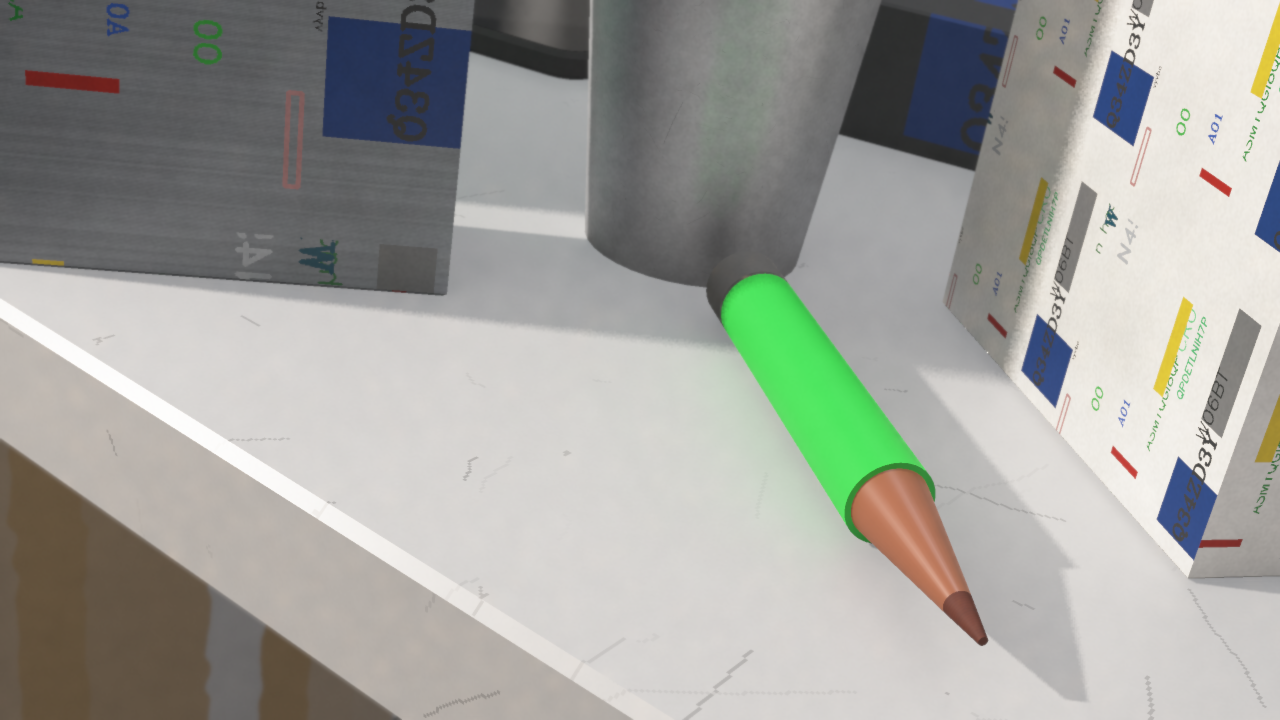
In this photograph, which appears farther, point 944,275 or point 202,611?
point 202,611

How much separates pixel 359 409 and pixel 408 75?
6.4 cm

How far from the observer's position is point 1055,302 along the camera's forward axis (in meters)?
0.30

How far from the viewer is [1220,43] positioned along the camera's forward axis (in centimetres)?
24.9

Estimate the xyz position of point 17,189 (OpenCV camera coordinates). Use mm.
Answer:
(-114, -31, 290)

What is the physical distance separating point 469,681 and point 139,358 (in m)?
0.09

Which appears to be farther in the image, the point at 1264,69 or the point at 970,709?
the point at 1264,69

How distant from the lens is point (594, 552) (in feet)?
0.79

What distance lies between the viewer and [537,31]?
455mm

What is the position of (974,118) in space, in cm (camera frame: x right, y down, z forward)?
(8.8, -6.4, 41.8)

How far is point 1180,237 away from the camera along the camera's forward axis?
10.18 inches

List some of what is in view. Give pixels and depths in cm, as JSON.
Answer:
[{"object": "marker", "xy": [840, 430], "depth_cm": 25.6}]

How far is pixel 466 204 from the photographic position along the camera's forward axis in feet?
1.16

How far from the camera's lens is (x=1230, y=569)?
257mm

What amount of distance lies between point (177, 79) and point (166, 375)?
2.17 inches

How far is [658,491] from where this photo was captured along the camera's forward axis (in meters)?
0.26

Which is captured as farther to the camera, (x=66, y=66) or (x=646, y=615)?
(x=66, y=66)

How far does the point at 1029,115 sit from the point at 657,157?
73 millimetres
